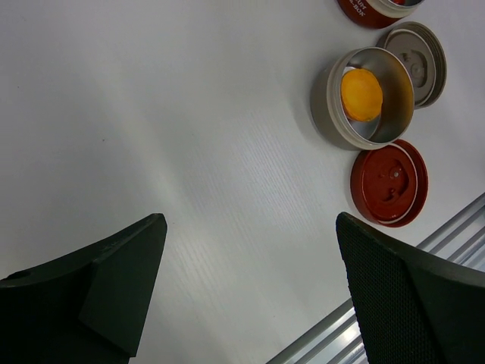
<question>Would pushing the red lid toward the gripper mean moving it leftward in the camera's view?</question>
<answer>Yes.</answer>
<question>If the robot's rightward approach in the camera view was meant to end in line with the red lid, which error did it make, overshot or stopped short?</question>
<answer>Stopped short.</answer>
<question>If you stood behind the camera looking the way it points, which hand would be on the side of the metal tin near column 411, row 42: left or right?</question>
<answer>Right.</answer>
